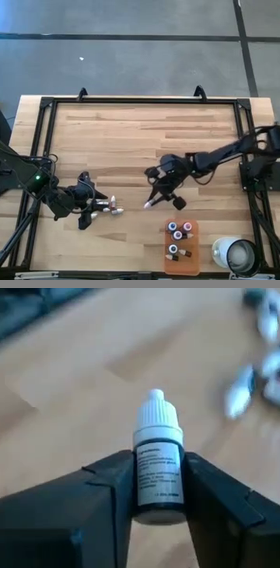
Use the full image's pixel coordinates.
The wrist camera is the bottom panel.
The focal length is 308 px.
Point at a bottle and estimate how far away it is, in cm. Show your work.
Location: (158, 466)
Edge pixels: (134, 457), (185, 457)
Apparent size = 185 - 134 = 51 px
Actual size ≈ 1.7 cm
Distance = focal length × actual size / apparent size = 308 × 1.7 / 51 = 10.3 cm
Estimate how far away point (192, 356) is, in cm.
28.1
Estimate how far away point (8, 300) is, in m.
0.305
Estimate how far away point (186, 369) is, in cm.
27.0
